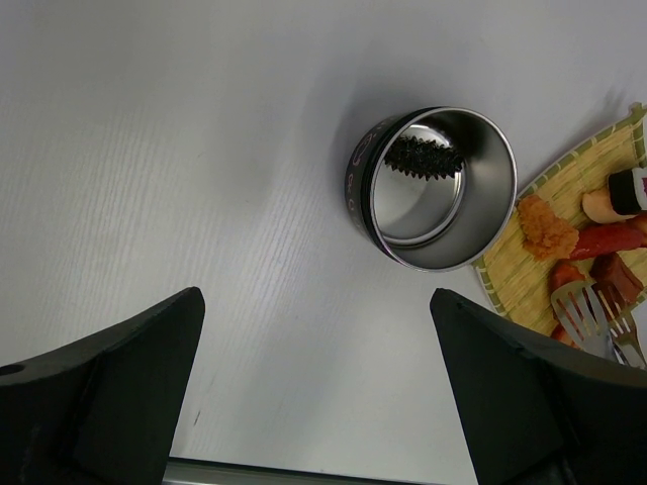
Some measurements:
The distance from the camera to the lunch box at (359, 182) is 28 centimetres.
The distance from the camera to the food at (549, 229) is 35 centimetres.
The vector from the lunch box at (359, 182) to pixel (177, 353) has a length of 19 centimetres.
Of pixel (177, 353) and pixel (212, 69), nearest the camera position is pixel (177, 353).
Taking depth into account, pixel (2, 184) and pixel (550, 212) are 42 centimetres apart.
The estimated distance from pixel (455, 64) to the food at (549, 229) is 17 centimetres.
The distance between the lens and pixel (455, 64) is 32 centimetres.
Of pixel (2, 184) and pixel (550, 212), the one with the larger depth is pixel (550, 212).
